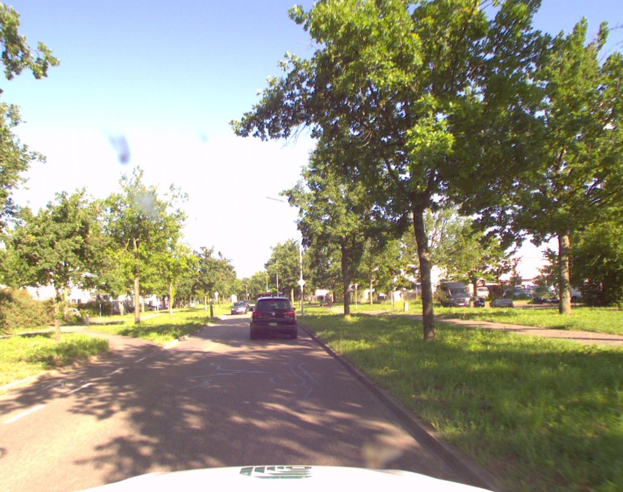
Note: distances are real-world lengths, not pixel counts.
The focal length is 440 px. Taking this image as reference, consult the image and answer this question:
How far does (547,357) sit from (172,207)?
2174 centimetres

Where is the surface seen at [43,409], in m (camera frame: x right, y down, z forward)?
(-4.15, 2.48, 6.23)

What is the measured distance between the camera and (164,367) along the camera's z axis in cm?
995

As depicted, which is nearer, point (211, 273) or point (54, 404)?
point (54, 404)

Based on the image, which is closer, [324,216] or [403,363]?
[403,363]

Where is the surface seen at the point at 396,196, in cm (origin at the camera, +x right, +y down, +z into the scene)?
(246, -143, 1391)

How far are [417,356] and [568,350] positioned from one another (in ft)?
9.42

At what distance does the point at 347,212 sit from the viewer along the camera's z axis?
80.9 feet

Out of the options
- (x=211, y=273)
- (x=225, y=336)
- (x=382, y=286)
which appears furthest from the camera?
(x=382, y=286)

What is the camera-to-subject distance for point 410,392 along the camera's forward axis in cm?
632

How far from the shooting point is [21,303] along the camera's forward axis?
2602cm

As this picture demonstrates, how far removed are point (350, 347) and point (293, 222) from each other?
14472mm

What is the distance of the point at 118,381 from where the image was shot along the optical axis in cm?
848

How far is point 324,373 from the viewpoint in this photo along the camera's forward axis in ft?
28.9

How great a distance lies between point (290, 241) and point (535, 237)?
47.6 metres

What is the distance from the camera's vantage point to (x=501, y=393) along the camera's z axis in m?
5.33

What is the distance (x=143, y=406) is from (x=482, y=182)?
9368 mm

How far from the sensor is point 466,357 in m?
9.05

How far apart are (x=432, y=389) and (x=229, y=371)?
15.5 ft

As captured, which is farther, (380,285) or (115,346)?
(380,285)

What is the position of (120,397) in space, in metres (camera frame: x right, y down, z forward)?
(-3.21, 2.48, 6.87)

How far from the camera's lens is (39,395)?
24.6 ft

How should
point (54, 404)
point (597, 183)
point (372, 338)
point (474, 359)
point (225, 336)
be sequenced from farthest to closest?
point (597, 183) → point (225, 336) → point (372, 338) → point (474, 359) → point (54, 404)
